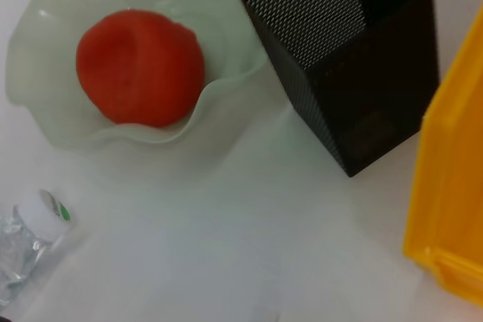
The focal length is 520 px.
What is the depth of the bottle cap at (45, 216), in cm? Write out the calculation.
Real span ≈ 3.1 cm
Endpoints: (27, 198), (62, 233)
Apparent span = √((62 − 27)² + (233 − 198)²) = 49 px
Depth = focal length × real span / apparent span = 520 × 3.1 / 49 = 32.9 cm
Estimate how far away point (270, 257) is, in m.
0.31
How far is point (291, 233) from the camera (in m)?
0.32
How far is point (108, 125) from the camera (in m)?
0.37
